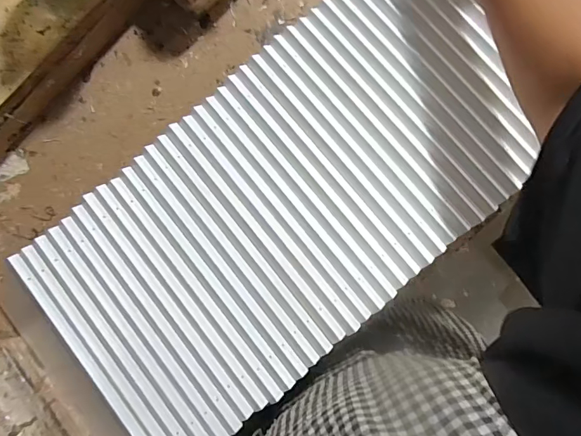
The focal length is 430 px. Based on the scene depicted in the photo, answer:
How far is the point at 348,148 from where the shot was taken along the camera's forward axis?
1.514ft

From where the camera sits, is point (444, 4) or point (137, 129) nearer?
point (444, 4)

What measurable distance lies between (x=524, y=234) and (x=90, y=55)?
1.730ft

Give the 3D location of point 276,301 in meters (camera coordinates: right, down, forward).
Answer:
(-0.015, 0.087, 0.458)

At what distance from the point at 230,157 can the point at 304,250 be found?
12.9 cm

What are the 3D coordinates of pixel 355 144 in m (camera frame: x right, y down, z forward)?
(0.070, -0.080, 0.461)

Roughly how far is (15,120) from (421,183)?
0.481 m

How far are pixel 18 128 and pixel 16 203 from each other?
9.4 cm

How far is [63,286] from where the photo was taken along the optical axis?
17.55 inches

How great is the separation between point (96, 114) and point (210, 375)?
1.170 feet

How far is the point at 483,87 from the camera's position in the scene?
45.5 centimetres

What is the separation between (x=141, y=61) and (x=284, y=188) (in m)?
0.276

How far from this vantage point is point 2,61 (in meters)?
0.478

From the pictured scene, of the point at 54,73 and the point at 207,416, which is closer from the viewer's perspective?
the point at 207,416

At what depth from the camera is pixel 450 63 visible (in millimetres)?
459

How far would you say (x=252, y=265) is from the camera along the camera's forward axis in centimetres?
46.0

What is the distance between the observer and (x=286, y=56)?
1.532 feet

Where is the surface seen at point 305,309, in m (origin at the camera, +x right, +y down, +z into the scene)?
(0.015, 0.094, 0.455)

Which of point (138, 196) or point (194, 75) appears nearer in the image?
point (138, 196)

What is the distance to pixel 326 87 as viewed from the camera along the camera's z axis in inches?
18.30

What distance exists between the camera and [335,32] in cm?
46.6
